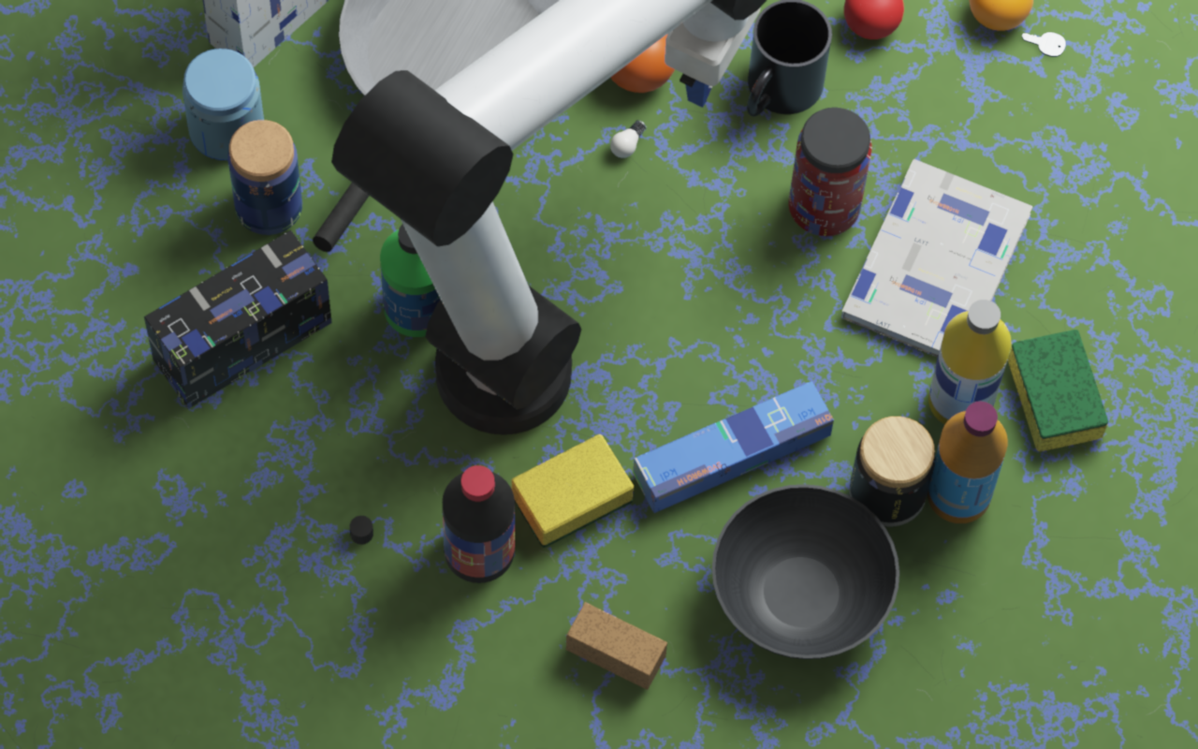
Is the jar seen at 893,469's width bigger than 0.11 m?
no
